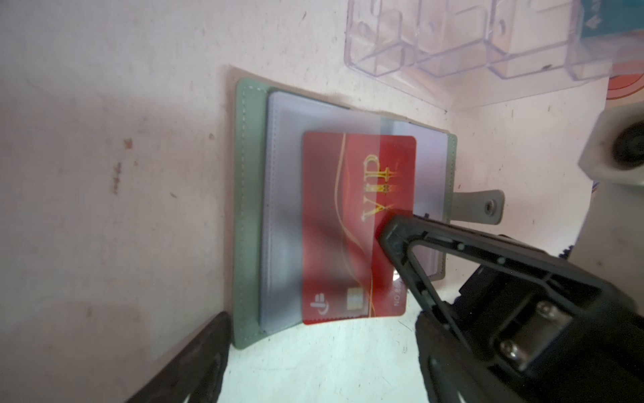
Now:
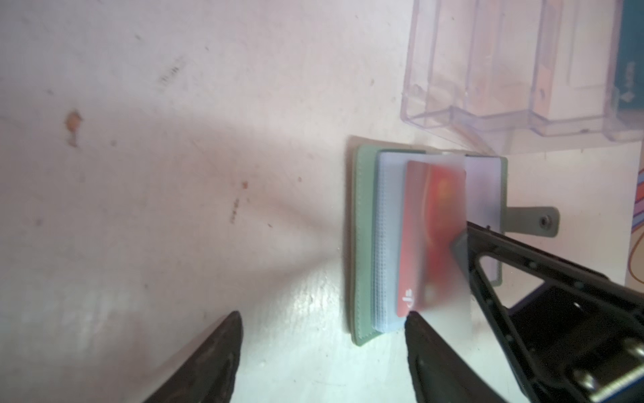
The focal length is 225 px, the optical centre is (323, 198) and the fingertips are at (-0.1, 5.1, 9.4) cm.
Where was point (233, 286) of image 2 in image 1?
[129, 273]
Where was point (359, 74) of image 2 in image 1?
[286, 4]
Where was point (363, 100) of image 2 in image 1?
[294, 38]
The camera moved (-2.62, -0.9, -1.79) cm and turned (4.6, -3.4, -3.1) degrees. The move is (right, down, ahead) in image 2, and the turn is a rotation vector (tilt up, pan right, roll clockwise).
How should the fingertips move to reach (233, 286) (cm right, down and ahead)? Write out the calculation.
Match in image 1: (129, 273)
Lens distortion: small
Without the rotation = (129, 273) rotated by (-4.6, 3.4, 3.1) degrees = (142, 279)
Disparity in x = 142 − 233 = -91 px
Pixels from centre = 142 − 323 = -181 px
Depth = (focal length × move right − pixels from centre × move ahead) / disparity = (225 × (-2.62) − (-181) × (-1.79)) / (-91) = (-589.5 − 323.99) / (-91) = -913.49 / (-91) = 10.0 cm
Right of the camera ≈ -4.0 cm
Down from the camera ≈ 3.7 cm
From the fingertips = (right, down, depth) − fingertips = (-4.0, 3.7, 10.0) − (-0.1, 5.1, 9.4) = (-3.9, -1.4, 0.6) cm
If I closed now, would that point be between the fingertips? maybe
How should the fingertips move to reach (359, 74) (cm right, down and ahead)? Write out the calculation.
Match in image 1: (286, 4)
Lens distortion: small
Without the rotation = (286, 4) rotated by (-4.6, 3.4, 3.1) degrees = (311, 33)
Disparity in x = 311 − 359 = -48 px
Pixels from centre = 311 − 323 = -12 px
Depth = (focal length × move right − pixels from centre × move ahead) / disparity = (225 × (-2.62) − (-12) × (-1.79)) / (-48) = (-589.5 − 21.48) / (-48) = -610.98 / (-48) = 12.7 cm
Right of the camera ≈ 2.0 cm
Down from the camera ≈ -6.5 cm
From the fingertips = (right, down, depth) − fingertips = (2.0, -6.5, 12.7) − (-0.1, 5.1, 9.4) = (2.1, -11.6, 3.3) cm
If I closed now, would that point be between the fingertips? no
